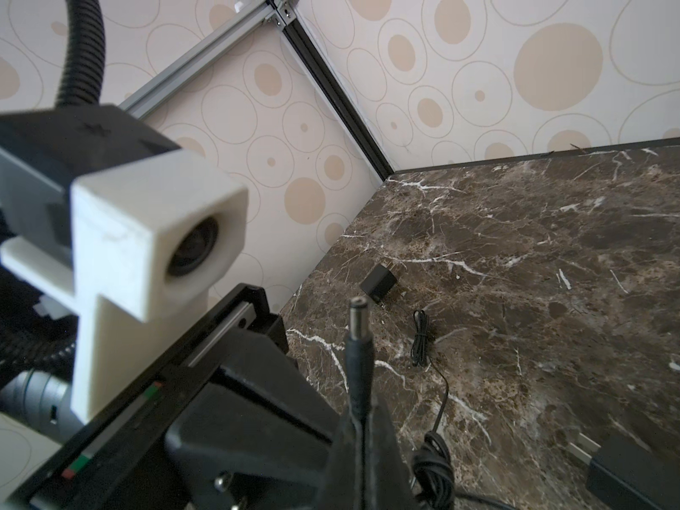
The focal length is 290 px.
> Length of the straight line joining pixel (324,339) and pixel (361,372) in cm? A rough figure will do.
Just about 41 cm.
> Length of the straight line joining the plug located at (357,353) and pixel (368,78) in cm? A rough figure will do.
Just about 64 cm.
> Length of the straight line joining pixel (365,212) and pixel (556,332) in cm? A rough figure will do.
Just about 47 cm.
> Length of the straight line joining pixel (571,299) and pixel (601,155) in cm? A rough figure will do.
Just about 21 cm.
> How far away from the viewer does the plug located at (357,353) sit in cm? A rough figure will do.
Close to 8 cm.
